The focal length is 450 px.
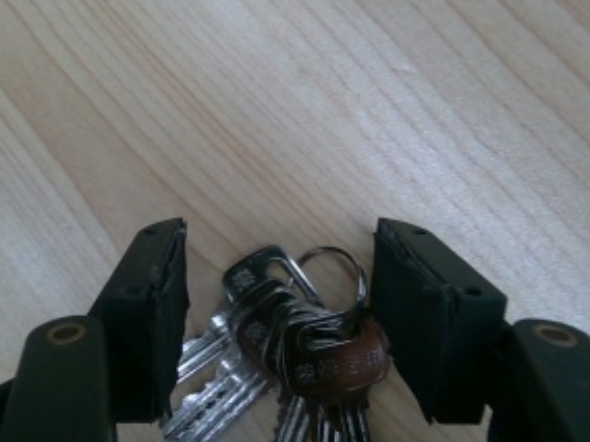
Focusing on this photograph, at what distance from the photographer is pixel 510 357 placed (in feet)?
0.226

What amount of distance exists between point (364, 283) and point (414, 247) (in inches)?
1.29

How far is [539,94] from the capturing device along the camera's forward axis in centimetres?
11.6

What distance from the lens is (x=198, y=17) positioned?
121 millimetres

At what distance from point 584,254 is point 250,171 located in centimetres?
8.2

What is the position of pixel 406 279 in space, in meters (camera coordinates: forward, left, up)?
(0.083, -0.019, -0.010)

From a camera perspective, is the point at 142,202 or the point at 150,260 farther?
the point at 142,202

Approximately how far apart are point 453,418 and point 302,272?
0.163ft

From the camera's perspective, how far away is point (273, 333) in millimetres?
108

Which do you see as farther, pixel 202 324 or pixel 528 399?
pixel 202 324

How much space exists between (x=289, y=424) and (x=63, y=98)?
108 mm

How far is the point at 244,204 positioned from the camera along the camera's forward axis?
118 millimetres

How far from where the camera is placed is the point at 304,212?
0.117 metres

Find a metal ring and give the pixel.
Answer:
(333,264)

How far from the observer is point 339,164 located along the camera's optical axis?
0.384 feet

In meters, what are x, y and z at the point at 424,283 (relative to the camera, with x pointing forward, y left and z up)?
(0.077, -0.021, -0.010)

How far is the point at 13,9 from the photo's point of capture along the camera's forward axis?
12.4cm

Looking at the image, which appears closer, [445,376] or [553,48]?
[445,376]
